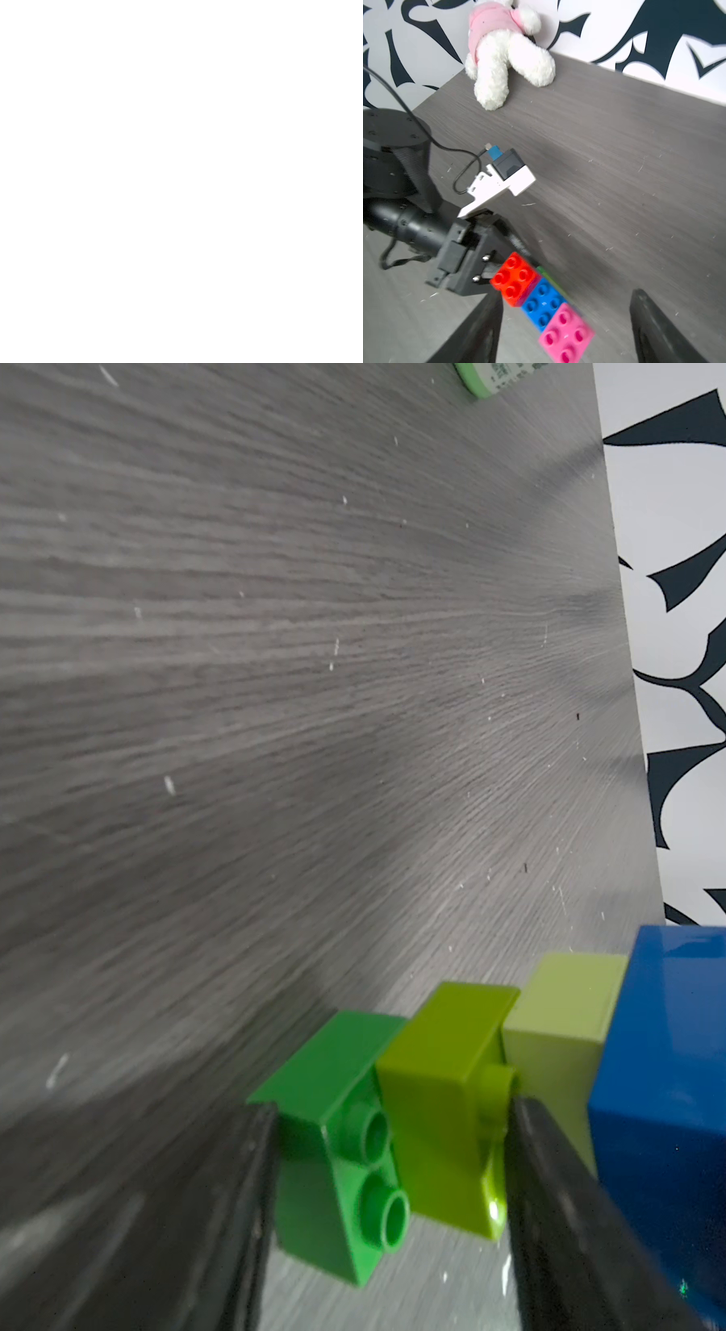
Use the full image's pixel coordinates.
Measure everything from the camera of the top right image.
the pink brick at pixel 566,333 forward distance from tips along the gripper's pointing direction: 1.1 in
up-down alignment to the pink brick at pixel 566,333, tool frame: 3.0 in down
